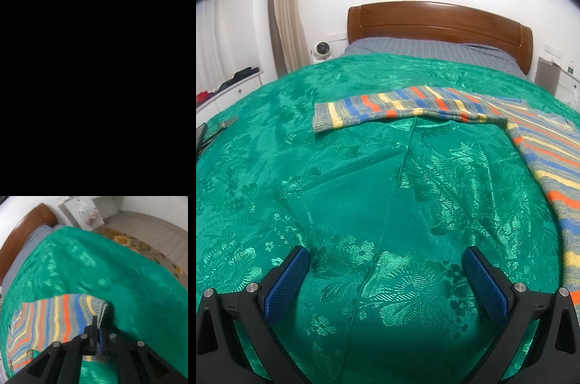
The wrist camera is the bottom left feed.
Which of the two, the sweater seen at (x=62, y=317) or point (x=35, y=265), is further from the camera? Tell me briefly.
My answer is point (x=35, y=265).
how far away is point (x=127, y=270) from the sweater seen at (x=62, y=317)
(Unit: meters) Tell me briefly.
Approximately 0.151 metres.
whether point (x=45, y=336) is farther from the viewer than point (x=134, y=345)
Yes.
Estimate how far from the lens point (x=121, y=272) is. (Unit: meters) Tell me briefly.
0.147 metres or so.
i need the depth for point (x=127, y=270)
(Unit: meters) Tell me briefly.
Its depth is about 0.151 metres.
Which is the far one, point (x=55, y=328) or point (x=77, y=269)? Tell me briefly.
Point (x=77, y=269) lies farther out.
